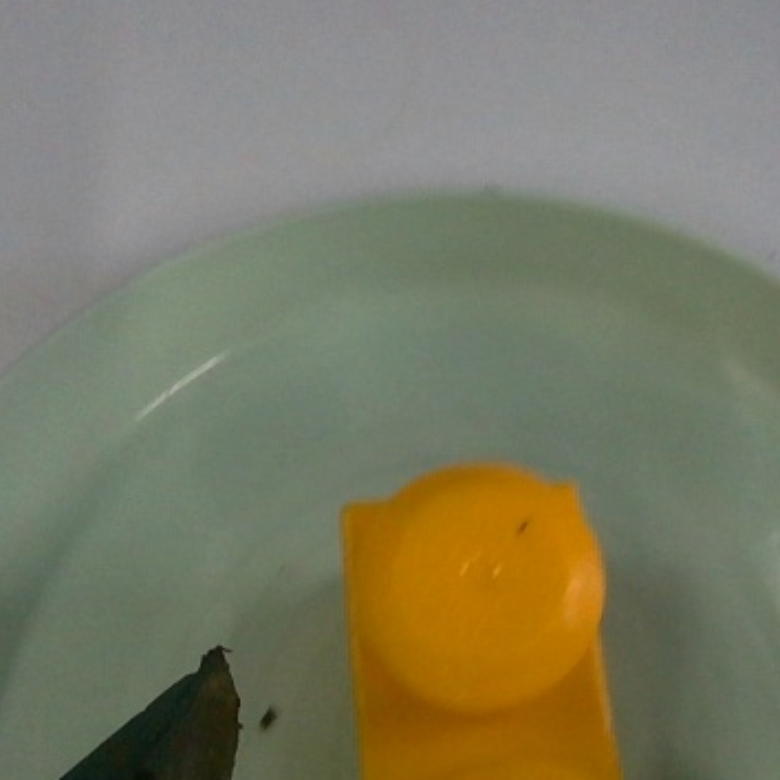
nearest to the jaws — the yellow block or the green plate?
The yellow block
